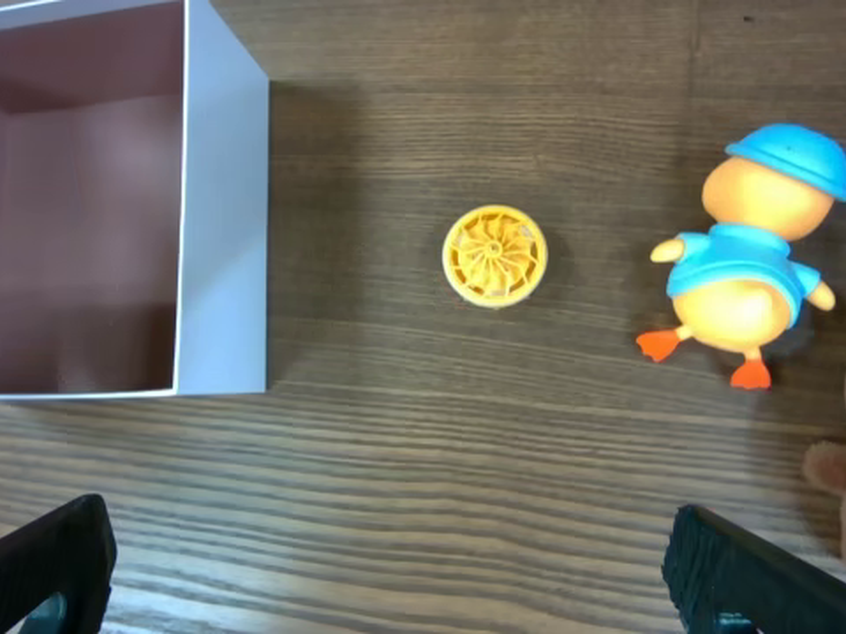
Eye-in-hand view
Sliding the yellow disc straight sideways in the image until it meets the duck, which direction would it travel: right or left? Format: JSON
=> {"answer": "right"}
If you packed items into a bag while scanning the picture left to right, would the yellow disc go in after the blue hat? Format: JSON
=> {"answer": "no"}
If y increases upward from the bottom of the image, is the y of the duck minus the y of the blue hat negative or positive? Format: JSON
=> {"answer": "negative"}
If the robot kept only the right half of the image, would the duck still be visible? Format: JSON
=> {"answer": "yes"}
